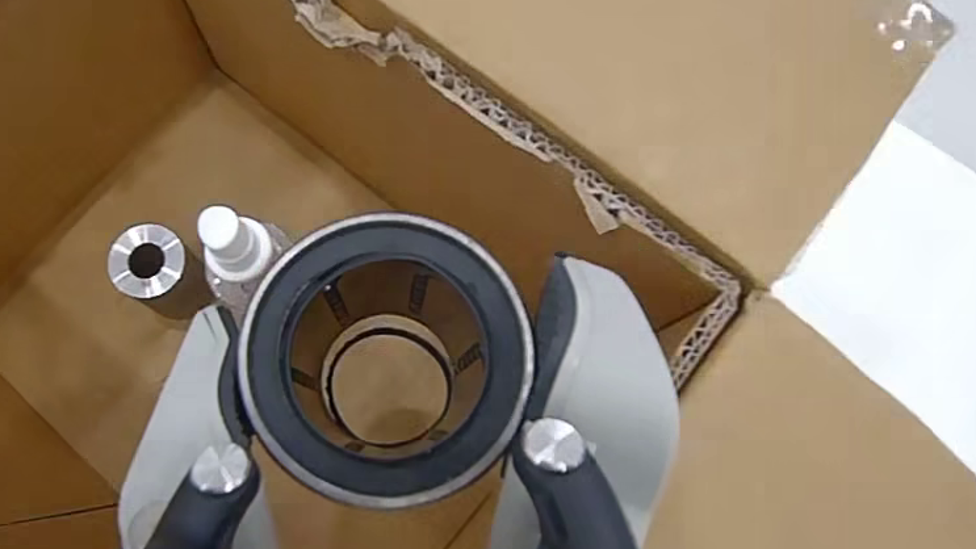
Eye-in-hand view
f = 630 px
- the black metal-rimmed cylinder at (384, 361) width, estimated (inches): 1.9
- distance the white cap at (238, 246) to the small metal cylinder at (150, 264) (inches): 4.7
